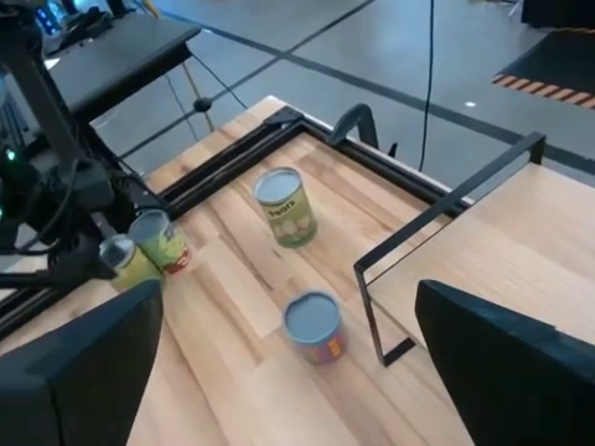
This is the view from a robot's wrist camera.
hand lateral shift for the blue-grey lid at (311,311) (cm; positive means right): 4.9
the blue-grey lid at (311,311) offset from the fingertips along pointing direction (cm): 29.3
